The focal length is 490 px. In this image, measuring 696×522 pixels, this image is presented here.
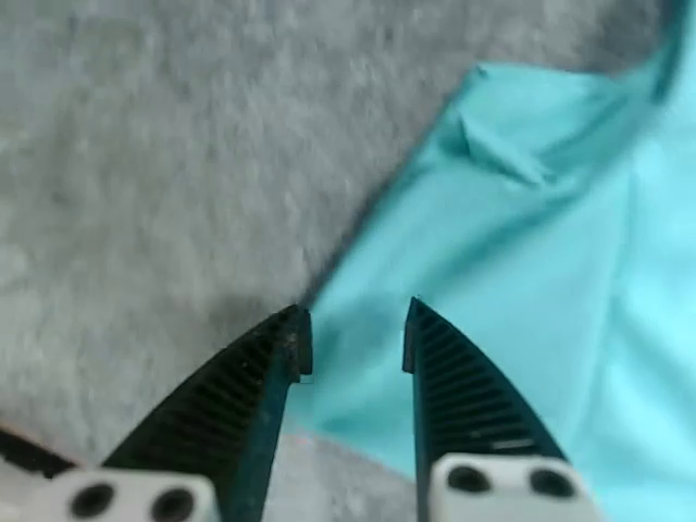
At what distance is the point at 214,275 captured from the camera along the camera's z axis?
0.489 feet

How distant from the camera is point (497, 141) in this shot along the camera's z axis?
13.4 centimetres

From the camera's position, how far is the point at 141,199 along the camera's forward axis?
138 mm

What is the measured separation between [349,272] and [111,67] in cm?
8.3

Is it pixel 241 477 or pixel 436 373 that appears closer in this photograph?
pixel 241 477

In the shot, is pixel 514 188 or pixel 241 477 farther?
pixel 514 188

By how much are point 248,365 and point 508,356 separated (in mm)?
92

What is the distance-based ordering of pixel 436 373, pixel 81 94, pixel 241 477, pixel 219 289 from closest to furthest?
pixel 241 477
pixel 436 373
pixel 81 94
pixel 219 289

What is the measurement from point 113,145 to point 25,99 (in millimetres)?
23

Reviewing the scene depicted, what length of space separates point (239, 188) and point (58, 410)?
0.348ft

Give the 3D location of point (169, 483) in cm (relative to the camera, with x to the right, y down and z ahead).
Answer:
(-2.6, 3.4, 7.5)

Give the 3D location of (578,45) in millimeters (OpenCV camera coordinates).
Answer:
(59, -52, 123)

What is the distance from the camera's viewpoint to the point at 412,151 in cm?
13.4

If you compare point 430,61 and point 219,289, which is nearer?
point 430,61

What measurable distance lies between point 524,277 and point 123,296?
0.123 m

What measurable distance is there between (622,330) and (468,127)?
3.35 inches

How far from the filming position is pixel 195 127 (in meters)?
0.130

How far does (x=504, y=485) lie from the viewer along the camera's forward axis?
76mm

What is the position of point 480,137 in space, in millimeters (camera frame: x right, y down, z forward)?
(37, -32, 133)

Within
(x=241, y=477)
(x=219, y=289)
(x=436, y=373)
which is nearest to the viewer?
(x=241, y=477)

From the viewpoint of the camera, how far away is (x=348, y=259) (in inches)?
5.74

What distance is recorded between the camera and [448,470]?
0.078 meters

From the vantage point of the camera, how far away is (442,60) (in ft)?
0.406
